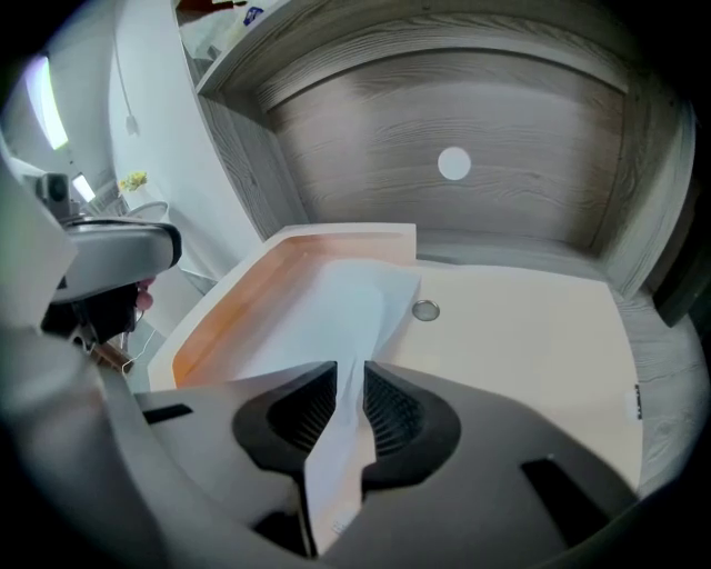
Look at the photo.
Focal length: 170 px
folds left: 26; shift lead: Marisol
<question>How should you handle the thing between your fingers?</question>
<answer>Grip it lightly and move it slowly, since it looks thin and could crease or tear.</answer>
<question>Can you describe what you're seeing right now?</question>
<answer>My gripper is holding a thin white sheet over a pale, box-like item with a small round metallic disc, in front of a grey wood-grain cabinet or shelf.</answer>
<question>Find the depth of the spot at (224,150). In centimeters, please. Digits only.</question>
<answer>18.1</answer>
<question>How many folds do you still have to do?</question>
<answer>26 folds</answer>
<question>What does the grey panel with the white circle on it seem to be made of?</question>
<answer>Wood or wood-look board</answer>
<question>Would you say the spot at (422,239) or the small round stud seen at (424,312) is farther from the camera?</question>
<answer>spot at (422,239)</answer>
